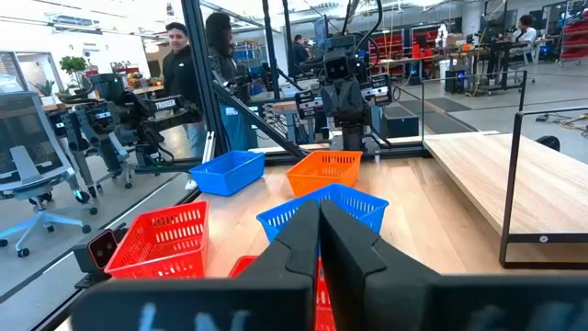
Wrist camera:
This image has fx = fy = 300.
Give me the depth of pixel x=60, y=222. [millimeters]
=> 2367 mm
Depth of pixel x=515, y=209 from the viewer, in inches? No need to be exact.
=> 15 in
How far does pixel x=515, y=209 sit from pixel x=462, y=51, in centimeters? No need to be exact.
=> 464 cm
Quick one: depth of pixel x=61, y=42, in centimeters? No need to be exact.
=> 353 cm
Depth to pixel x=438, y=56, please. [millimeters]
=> 4212 mm
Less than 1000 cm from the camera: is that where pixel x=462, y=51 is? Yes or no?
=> yes
